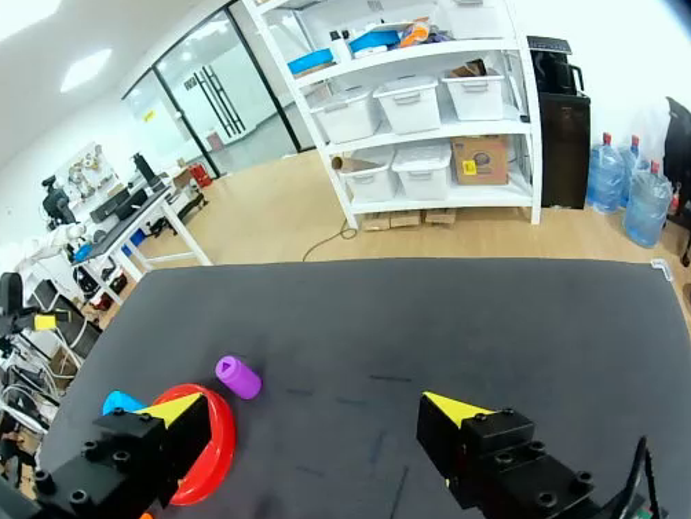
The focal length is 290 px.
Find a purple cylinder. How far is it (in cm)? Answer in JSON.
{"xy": [231, 371], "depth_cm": 31.2}
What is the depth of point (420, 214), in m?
1.496
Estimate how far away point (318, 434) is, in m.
0.281
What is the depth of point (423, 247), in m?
1.389
